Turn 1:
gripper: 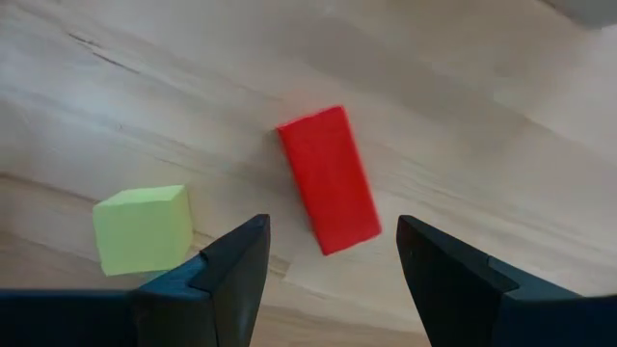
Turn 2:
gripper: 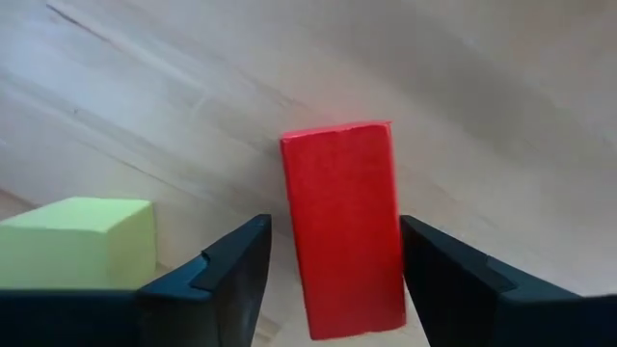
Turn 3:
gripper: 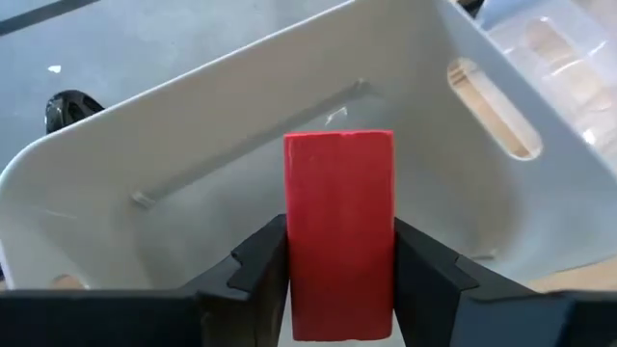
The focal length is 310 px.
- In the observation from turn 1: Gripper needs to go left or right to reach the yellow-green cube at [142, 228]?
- left
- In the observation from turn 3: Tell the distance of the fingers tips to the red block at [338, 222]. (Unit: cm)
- 2.4 centimetres
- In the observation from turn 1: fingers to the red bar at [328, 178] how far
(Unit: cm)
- 2.7 centimetres
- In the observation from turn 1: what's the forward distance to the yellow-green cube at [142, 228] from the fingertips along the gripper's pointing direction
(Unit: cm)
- 1.0 centimetres
